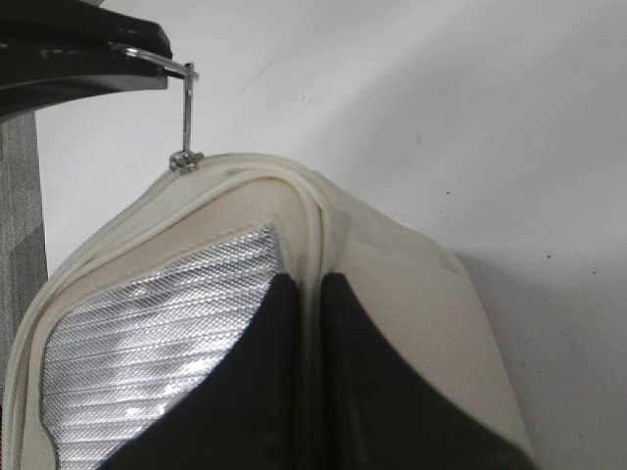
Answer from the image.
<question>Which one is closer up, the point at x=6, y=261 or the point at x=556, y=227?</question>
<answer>point at x=556, y=227</answer>
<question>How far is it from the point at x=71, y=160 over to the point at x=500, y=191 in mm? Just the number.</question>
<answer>394</answer>
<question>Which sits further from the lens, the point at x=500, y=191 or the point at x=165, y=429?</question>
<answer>point at x=500, y=191</answer>
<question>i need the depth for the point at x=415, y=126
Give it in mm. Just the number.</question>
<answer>273</answer>
